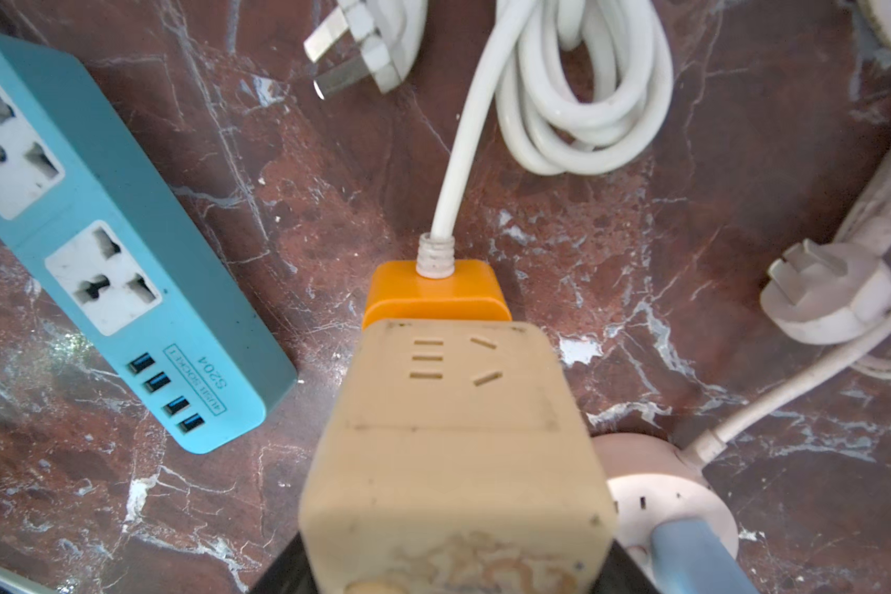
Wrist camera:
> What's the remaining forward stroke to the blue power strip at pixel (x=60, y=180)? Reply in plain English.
About 7.1 cm.
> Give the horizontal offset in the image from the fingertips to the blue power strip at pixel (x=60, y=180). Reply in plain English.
Just about 14.2 cm to the left.
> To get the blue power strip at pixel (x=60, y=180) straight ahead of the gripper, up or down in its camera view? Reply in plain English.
Up, in the image.
